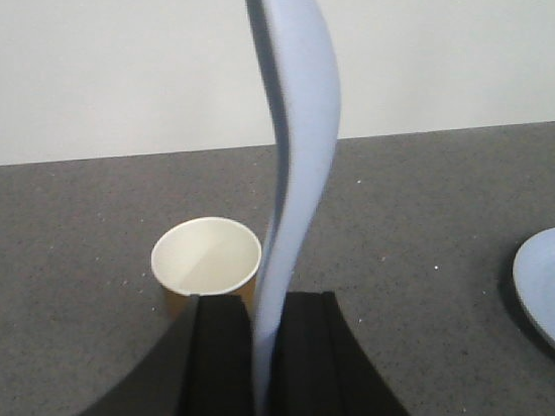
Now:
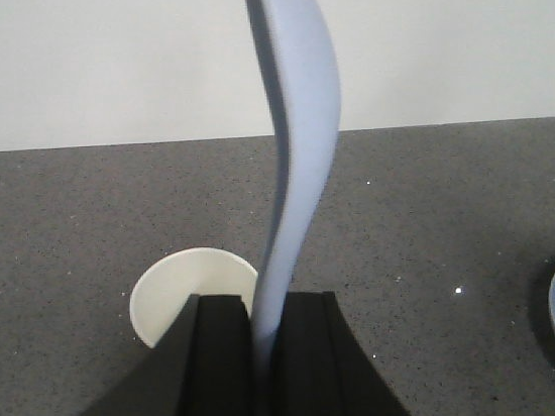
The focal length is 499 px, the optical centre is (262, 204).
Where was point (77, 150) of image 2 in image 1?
[102, 161]
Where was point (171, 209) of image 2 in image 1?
[184, 206]
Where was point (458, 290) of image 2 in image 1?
[436, 267]
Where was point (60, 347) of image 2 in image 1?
[91, 317]
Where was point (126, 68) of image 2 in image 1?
[145, 86]
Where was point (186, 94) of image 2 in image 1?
[196, 108]
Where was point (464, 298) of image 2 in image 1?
[441, 273]
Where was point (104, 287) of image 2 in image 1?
[127, 269]
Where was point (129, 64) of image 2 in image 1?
[147, 83]
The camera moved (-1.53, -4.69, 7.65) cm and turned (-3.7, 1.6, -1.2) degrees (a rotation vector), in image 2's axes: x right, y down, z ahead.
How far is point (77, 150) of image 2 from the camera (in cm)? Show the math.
In image 1: (102, 161)
Lens distortion: small
Corrected for the turn = (102, 161) rotated by (3.7, -1.6, 1.2) degrees = (86, 124)
Disparity in y = 124 − 150 = -26 px
Pixels from centre = 124 − 204 = -80 px
Depth = (focal length × move down − pixels from centre × move ahead) ÷ disparity = (499 × (-4.69) − (-80) × 7.65) ÷ (-26) = (-2340.31 − (-612)) ÷ (-26) = -1728.31 ÷ (-26) = 66.5 cm
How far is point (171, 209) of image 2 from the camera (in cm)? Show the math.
In image 1: (184, 206)
Lens distortion: small
Corrected for the turn = (184, 206) rotated by (3.7, -1.6, 1.2) degrees = (170, 172)
Disparity in y = 172 − 209 = -37 px
Pixels from centre = 172 − 204 = -32 px
Depth = (focal length × move down − pixels from centre × move ahead) ÷ disparity = (499 × (-4.69) − (-32) × 7.65) ÷ (-37) = (-2340.31 − (-244.8)) ÷ (-37) = -2095.51 ÷ (-37) = 56.6 cm
